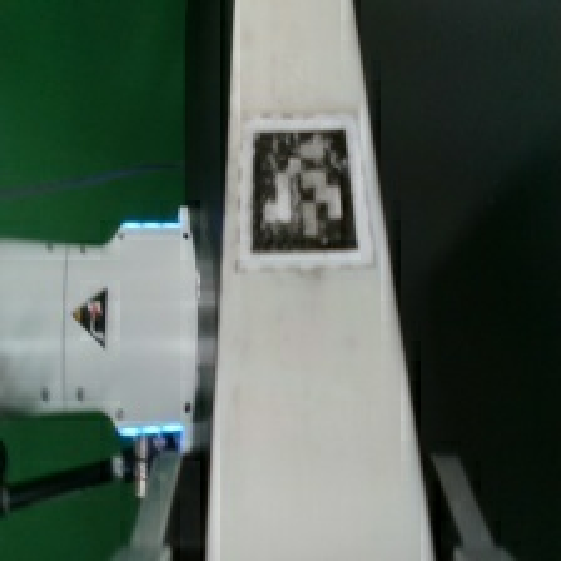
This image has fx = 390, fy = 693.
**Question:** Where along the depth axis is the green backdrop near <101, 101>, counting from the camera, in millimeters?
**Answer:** 793 millimeters

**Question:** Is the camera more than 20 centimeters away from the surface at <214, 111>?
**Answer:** yes

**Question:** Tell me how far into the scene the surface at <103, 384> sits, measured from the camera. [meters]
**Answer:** 0.453 meters

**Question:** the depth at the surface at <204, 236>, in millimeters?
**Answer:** 520 millimeters

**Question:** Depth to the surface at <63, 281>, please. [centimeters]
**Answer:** 44.1 centimeters

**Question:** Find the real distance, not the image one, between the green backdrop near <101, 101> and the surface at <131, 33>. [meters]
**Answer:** 0.098 meters

